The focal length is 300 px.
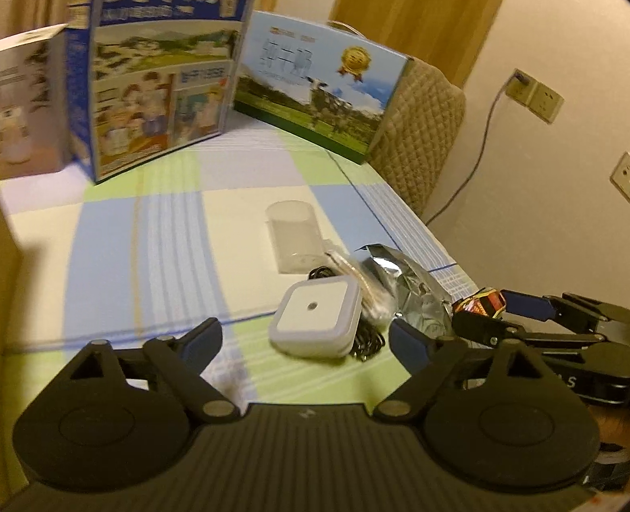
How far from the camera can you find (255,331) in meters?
0.236

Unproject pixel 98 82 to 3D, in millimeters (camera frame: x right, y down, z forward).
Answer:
(-215, -172, 203)

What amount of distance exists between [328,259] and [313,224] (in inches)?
3.12

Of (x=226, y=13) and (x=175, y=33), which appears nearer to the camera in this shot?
(x=175, y=33)

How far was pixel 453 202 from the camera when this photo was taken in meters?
0.874

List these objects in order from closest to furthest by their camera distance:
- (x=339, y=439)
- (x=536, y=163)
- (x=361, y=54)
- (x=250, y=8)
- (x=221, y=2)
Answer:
(x=339, y=439) → (x=221, y=2) → (x=250, y=8) → (x=361, y=54) → (x=536, y=163)

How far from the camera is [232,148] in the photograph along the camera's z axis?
41.4cm

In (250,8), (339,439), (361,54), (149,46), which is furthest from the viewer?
(361,54)

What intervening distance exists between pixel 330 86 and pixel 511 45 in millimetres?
644

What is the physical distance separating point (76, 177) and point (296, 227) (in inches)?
11.22

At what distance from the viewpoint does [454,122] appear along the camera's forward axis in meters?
0.762

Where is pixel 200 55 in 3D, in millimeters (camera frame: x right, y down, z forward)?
(-141, -248, 292)

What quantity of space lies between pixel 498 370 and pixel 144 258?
0.274 m

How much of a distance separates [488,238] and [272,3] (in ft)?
3.143

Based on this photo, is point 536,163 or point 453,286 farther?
point 536,163

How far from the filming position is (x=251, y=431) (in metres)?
0.053

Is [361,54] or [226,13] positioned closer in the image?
[226,13]

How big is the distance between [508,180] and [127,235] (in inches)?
34.41

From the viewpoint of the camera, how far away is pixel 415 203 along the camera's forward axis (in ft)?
3.019

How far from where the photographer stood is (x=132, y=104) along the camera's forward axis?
261mm

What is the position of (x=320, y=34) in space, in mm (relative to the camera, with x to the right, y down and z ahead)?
(10, -345, 378)

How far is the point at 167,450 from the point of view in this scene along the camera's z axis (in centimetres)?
4.4

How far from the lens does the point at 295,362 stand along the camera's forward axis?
0.747 feet
